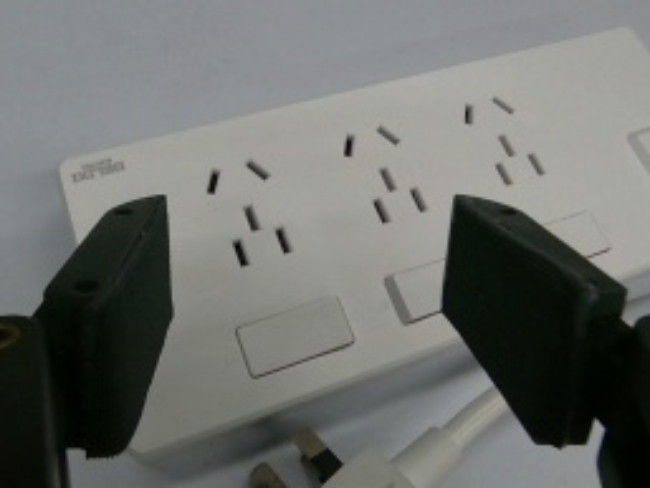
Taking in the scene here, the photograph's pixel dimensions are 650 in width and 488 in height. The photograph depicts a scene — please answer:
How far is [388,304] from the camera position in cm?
15.6

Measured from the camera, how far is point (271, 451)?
6.26 inches

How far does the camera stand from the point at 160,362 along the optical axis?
5.43 inches

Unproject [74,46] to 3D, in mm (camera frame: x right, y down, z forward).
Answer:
(-93, -74, 194)

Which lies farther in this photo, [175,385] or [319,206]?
[319,206]

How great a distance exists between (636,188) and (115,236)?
0.169 metres

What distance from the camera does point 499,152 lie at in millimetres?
182

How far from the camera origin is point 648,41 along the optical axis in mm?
251

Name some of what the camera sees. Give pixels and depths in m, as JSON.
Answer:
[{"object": "plug", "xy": [332, 486], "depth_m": 0.130}]

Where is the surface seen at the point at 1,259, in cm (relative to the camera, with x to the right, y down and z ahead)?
(-10.1, 0.5, 16.2)

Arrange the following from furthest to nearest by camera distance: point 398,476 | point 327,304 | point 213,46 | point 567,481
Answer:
point 213,46
point 567,481
point 327,304
point 398,476

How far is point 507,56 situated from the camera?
0.652 feet

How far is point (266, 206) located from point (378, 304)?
0.042m

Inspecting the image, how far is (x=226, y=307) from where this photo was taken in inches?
5.77

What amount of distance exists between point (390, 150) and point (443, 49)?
7.8 centimetres

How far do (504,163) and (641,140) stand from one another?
0.051 metres

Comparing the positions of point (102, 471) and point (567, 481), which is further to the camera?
point (567, 481)

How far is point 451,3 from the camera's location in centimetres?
23.8
